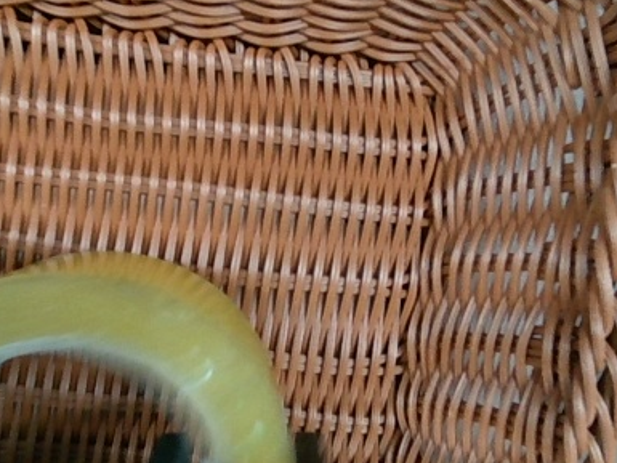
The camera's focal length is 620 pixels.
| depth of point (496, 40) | 17.6cm |
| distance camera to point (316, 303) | 19.7cm |
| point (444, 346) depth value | 18.8cm |
